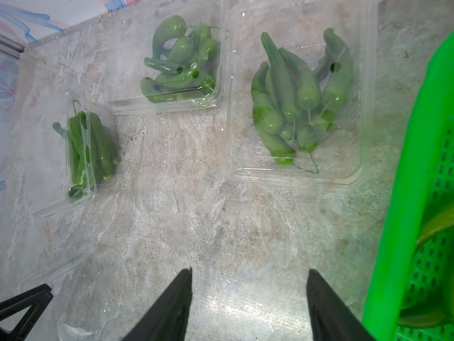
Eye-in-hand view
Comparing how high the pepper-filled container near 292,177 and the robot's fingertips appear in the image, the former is higher.
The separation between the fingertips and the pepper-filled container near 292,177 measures 150 mm.
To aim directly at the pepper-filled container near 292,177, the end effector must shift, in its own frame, down.
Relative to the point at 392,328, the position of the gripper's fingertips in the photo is higher.
